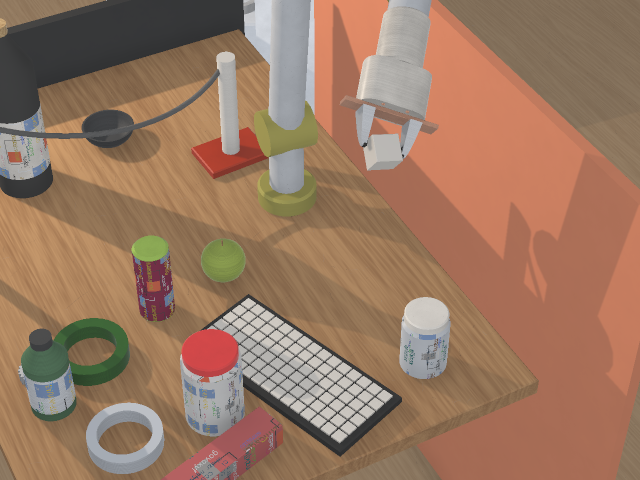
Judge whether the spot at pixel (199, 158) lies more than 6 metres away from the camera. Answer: No
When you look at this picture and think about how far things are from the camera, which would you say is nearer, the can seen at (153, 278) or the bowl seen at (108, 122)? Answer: The can
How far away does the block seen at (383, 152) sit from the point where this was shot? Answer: Approximately 1.73 metres
